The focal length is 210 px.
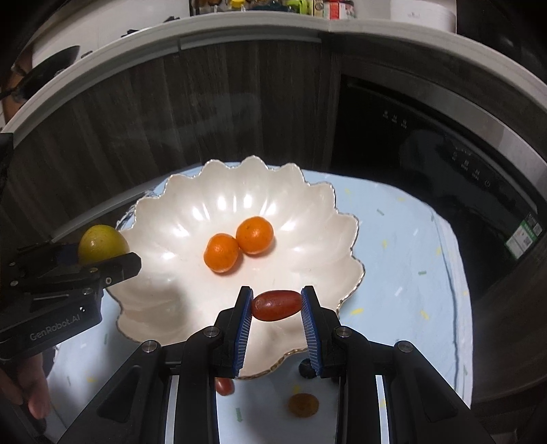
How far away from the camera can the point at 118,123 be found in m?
0.329

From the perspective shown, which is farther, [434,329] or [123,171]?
[123,171]

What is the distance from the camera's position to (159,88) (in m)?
0.324

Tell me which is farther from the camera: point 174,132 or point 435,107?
point 174,132

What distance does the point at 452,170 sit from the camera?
0.926ft

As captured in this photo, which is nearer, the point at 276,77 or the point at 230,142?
the point at 276,77

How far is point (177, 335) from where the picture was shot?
18.5 cm

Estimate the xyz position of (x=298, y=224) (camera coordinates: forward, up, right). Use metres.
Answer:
(0.277, 0.015, 0.030)

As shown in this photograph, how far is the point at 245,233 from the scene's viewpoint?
0.245 metres

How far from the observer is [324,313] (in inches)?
3.56

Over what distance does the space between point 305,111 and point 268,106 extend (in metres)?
0.119

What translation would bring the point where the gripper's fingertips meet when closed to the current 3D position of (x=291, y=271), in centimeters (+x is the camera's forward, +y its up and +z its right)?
(11.8, -0.6, 1.7)

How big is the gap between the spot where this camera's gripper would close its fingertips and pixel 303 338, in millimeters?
59

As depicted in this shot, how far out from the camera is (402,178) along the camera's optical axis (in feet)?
1.374

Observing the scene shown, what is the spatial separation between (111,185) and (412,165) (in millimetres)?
739

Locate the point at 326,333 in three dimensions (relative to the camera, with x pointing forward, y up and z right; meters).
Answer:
(0.077, -0.039, 0.020)

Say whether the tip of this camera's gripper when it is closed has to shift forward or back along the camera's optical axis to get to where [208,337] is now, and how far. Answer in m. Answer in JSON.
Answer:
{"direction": "back", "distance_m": 0.056}

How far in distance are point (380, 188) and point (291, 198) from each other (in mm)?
187

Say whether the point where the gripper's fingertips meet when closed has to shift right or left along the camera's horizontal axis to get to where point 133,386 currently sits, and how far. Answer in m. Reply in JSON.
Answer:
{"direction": "left", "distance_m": 0.048}

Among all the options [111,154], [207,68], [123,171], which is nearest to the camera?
[207,68]

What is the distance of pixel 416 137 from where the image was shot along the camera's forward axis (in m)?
0.330

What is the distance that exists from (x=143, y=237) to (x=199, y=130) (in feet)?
1.101

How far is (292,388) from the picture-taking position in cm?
16.6

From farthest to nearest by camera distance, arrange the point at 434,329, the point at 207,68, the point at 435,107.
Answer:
the point at 207,68 > the point at 435,107 > the point at 434,329

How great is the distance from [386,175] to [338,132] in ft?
0.663

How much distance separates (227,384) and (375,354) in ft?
0.526

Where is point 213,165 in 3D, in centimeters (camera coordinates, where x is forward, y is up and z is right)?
(29.5, 10.7, -9.4)
